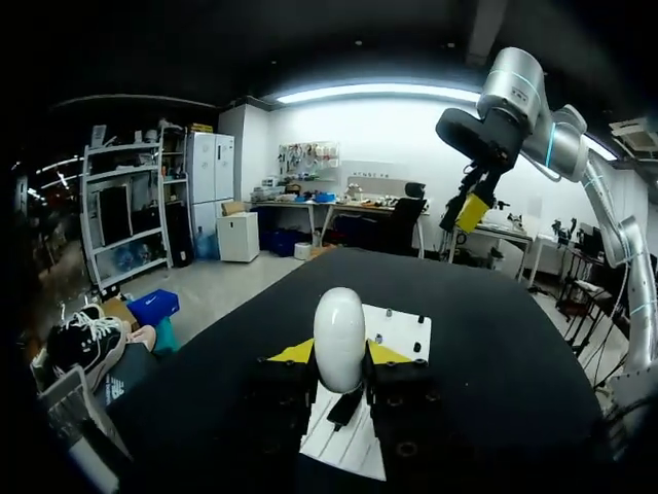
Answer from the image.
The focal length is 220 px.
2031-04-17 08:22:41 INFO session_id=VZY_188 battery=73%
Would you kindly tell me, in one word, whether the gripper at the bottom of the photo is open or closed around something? Closed
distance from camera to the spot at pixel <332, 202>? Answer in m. 2.90 meters
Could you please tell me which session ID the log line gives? The session ID in the log line is VZY_188.
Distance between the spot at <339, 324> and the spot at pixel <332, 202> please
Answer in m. 2.93 meters
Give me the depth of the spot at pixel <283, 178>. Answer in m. 3.49 meters
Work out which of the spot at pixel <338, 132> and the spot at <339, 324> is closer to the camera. The spot at <339, 324>
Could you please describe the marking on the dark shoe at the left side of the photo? The dark shoe has white stripes on its side.
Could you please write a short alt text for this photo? A gripper with yellow fingertips holds a smooth white object above a dark table in a workshop, with a robot arm on the right.
